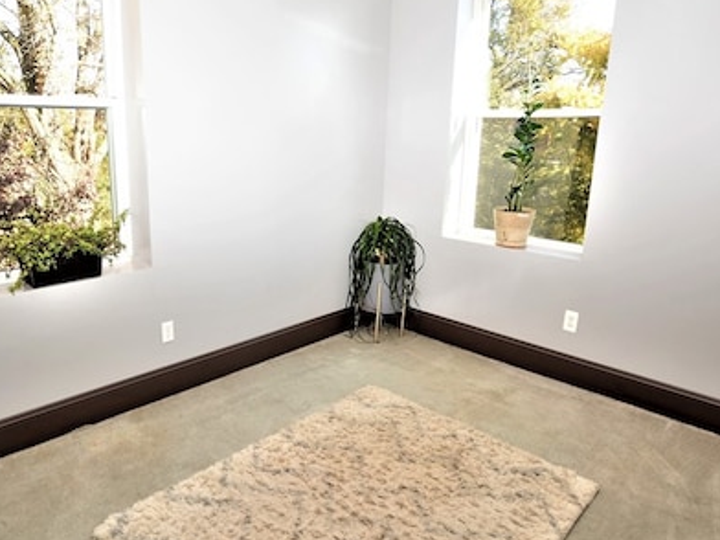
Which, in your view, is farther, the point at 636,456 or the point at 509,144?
the point at 509,144

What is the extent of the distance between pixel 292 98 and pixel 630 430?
2.21 metres

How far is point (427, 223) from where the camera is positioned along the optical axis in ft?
10.6

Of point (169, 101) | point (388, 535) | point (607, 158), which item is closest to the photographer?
point (388, 535)

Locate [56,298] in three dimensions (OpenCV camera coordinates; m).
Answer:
(-1.22, 0.12, 1.91)

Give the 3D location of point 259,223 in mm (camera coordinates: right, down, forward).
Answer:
(-540, -249, 2660)

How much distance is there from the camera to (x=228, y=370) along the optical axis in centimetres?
267

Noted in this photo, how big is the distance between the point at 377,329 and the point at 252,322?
884 mm

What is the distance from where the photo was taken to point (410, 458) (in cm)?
209

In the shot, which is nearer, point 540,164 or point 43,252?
point 43,252

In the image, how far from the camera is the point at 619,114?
2.53 metres

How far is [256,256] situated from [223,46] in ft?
3.44

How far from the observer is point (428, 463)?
6.76ft

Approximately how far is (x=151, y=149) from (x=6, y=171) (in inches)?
22.8

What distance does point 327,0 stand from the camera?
2707 mm

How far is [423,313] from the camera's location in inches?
133

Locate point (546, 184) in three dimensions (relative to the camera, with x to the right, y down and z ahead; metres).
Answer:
(0.99, -0.47, 2.97)

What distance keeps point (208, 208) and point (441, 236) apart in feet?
4.76

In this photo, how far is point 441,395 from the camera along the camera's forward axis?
8.65 ft

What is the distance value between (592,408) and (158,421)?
1998 millimetres

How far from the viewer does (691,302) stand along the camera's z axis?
250 centimetres

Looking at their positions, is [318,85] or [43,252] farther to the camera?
[318,85]

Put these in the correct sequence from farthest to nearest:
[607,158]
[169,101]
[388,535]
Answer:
[607,158] → [169,101] → [388,535]
